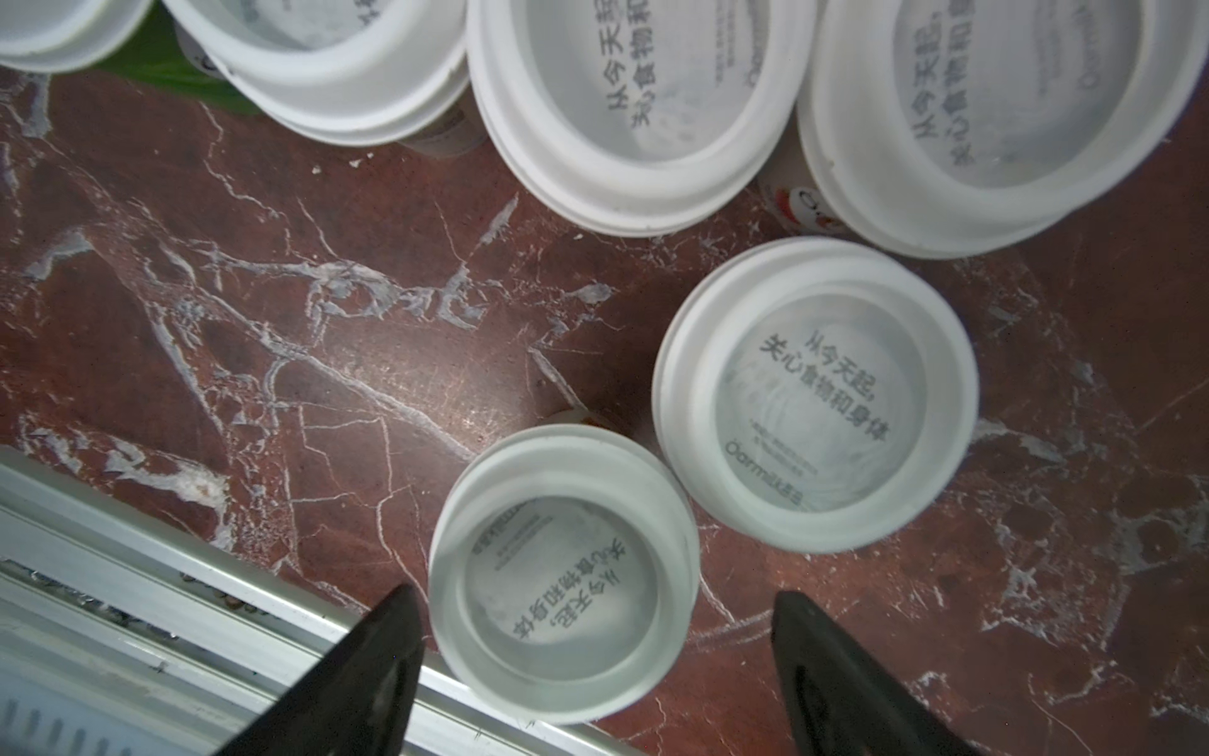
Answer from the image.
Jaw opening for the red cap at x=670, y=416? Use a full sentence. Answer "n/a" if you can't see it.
n/a
